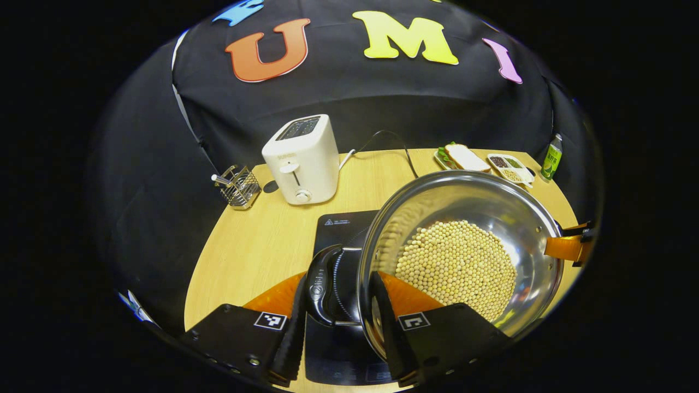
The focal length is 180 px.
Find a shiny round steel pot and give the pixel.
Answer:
[525,218]

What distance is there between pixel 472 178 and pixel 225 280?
0.462 metres

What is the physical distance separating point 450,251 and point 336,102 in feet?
1.803

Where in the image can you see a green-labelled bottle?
[551,159]

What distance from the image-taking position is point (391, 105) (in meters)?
0.488

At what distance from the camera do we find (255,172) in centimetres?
54.5

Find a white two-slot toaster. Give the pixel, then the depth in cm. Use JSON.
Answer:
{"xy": [303, 159], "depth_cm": 29.6}

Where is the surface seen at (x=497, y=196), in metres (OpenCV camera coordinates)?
(0.209, -0.005, 0.178)

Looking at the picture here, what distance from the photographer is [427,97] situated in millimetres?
454

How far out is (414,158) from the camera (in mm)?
486

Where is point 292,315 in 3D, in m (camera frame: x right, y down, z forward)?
(-0.031, 0.075, 0.074)

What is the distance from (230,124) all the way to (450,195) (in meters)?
0.713

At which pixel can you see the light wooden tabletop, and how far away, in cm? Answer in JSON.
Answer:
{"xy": [257, 245], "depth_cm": 31.4}

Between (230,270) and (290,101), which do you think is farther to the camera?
(290,101)

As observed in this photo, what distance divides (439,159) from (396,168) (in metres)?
0.135

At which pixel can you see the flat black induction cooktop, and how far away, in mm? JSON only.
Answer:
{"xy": [338, 226], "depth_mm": 276}

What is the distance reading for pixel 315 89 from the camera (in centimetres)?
44.5

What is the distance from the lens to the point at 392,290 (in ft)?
0.337

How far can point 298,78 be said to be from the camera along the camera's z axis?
0.408 m

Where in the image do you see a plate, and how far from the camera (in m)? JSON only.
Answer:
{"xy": [440, 158], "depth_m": 0.440}

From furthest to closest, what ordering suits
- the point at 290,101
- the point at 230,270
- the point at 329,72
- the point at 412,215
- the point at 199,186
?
the point at 199,186 > the point at 290,101 > the point at 329,72 > the point at 230,270 > the point at 412,215

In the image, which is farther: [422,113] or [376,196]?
[422,113]

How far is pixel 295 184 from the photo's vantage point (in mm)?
338
